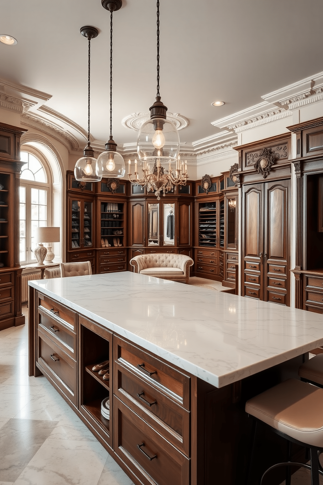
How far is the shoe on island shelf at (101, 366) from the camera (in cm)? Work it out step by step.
Edge pixels: (92, 370), (109, 361)
True size ~ 12.1 cm
Size in the image = sqrt((109 - 92)**2 + (370 - 361)**2) = 19 px
Focal length ~ 310 px
Distance from the camera = focal length * true size / size in the image = 310 * 12.1 / 19 = 197.4 cm
